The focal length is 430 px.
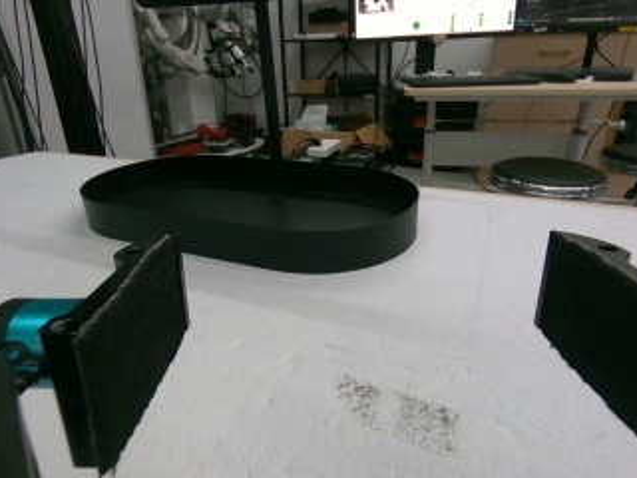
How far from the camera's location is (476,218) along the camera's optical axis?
358mm

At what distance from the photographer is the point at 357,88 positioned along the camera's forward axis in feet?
9.683

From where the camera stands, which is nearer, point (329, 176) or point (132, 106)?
point (329, 176)

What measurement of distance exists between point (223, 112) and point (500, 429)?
3.314 metres

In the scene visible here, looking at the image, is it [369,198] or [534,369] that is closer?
[534,369]

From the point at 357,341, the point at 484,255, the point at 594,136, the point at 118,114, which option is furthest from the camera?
the point at 594,136

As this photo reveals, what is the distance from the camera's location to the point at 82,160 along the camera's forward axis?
0.591m

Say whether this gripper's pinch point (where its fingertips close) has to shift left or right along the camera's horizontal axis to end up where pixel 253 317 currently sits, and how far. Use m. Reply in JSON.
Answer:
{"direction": "left", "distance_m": 0.043}

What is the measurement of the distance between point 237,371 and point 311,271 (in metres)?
0.096

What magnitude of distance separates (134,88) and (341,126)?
4.207 ft

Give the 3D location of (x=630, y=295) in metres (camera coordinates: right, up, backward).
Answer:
(0.056, -0.010, -0.078)

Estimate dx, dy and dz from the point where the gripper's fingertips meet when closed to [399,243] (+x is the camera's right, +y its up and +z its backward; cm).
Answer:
(4.6, 0.3, -17.9)

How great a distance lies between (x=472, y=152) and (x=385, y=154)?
1.056m

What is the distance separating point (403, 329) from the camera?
0.725ft

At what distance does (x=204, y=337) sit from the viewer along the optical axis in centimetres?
22.0

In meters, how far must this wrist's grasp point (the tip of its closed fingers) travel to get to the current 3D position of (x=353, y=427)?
0.084

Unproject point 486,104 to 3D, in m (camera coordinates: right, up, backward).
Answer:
(0.929, 0.743, -2.387)

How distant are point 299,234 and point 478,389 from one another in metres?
0.135

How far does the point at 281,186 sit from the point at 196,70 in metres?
2.608

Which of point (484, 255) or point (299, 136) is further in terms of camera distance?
point (299, 136)

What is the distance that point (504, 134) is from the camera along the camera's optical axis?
1.790m

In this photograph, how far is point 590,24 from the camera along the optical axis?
4.949ft

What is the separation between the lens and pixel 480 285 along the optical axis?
10.17 inches

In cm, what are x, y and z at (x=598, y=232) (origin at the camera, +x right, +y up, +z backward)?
(21.1, 0.5, -32.6)

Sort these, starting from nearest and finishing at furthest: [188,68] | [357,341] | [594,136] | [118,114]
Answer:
1. [357,341]
2. [118,114]
3. [594,136]
4. [188,68]

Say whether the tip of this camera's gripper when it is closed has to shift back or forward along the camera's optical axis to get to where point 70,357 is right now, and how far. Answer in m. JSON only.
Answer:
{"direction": "back", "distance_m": 0.055}

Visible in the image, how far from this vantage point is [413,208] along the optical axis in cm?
29.5
